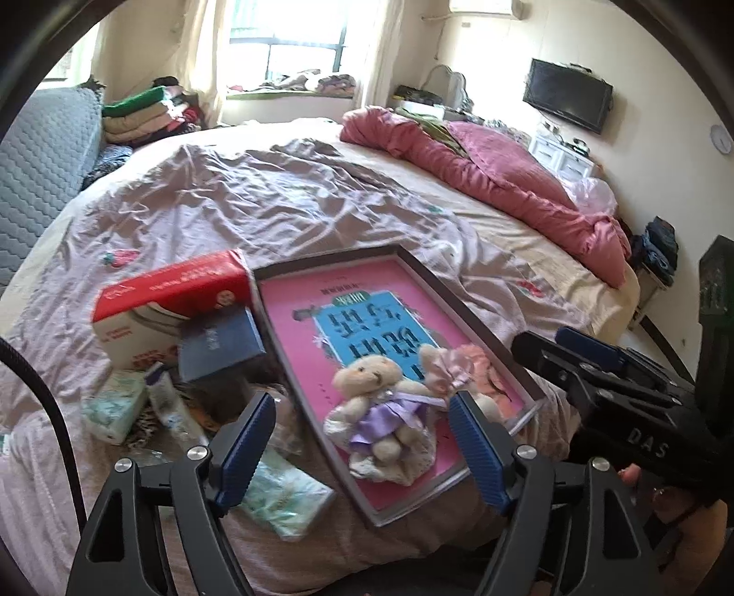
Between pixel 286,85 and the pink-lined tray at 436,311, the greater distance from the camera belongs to pixel 286,85.
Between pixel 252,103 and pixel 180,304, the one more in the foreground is pixel 180,304.
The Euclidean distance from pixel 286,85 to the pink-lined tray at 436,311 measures 322.3 cm.
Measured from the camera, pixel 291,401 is 21.5 cm away.
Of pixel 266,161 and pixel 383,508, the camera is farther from pixel 266,161.
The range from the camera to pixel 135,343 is 20.7 cm.
